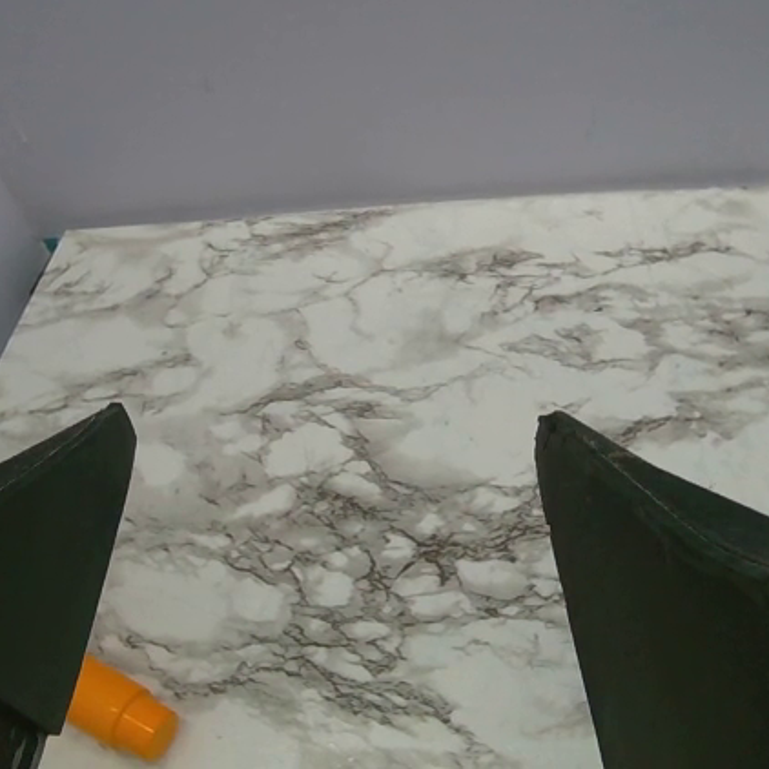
distance from camera to the orange pen at (115, 709): 35.5 centimeters.
lateral correction for the orange pen at (115, 709): Left.
